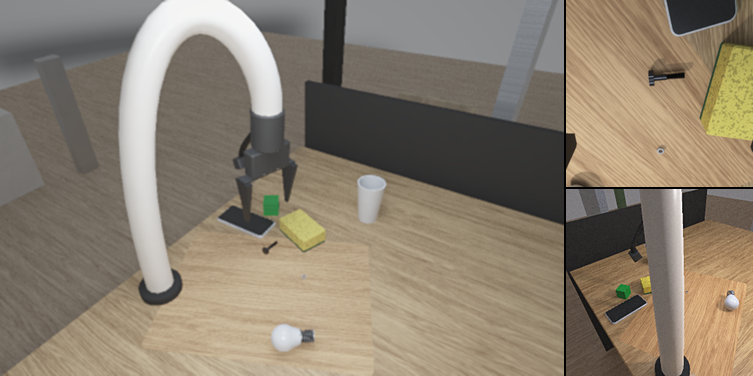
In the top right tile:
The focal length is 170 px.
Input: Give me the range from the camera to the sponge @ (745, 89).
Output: ~18.4 cm
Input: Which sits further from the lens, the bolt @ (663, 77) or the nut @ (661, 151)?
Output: the nut
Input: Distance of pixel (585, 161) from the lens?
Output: ~26.7 cm
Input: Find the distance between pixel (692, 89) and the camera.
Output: ~22.4 cm
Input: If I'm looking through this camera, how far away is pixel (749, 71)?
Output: ~17.7 cm
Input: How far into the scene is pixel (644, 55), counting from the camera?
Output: ~20.7 cm
